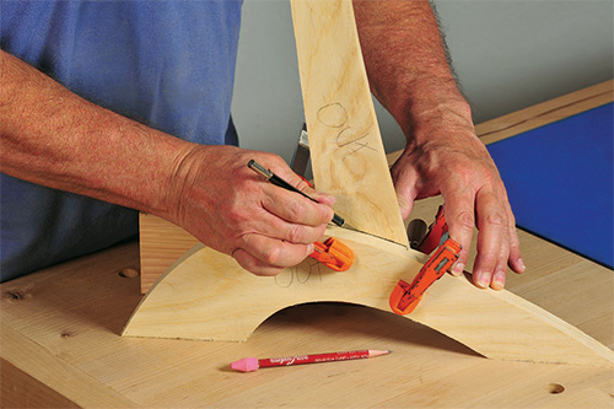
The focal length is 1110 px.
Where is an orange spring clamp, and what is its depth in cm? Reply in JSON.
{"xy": [424, 279], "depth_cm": 104.6}
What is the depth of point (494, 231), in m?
1.141
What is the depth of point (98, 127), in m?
1.087
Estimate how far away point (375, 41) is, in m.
1.397
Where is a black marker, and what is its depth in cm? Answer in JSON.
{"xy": [289, 187], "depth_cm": 103.8}
